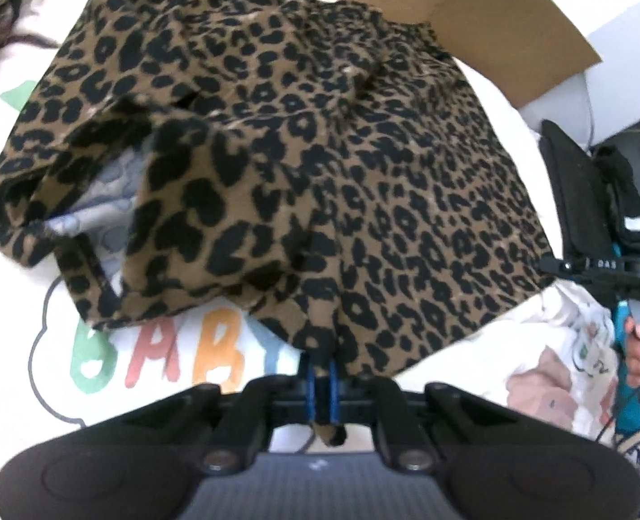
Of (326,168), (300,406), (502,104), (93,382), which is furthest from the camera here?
(502,104)

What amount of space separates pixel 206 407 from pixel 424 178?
0.852 ft

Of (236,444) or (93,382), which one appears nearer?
(236,444)

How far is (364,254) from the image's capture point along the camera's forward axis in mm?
226

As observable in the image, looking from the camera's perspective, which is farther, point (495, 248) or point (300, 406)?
point (495, 248)

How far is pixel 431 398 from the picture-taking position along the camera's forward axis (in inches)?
3.55

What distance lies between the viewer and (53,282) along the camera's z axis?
0.14 meters

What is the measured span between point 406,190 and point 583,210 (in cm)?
37.3

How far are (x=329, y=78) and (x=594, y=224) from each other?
476mm

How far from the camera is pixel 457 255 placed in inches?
10.57

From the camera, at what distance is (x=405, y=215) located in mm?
258

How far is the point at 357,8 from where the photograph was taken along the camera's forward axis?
307mm

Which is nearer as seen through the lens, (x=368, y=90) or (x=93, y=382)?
(x=93, y=382)

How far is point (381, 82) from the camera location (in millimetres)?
299

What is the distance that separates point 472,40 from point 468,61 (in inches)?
1.67

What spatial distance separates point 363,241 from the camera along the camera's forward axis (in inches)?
9.00

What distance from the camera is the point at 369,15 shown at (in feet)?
1.02

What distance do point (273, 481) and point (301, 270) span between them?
0.434ft

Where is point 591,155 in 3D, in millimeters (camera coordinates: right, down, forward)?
(564, -233, 495)

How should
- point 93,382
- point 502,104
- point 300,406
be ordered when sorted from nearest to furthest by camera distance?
point 300,406, point 93,382, point 502,104

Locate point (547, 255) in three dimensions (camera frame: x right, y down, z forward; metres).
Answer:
(0.268, -0.010, 0.325)

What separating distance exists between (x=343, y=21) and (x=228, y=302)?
1.045 ft

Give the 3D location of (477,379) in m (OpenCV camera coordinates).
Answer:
(0.123, 0.091, 0.225)
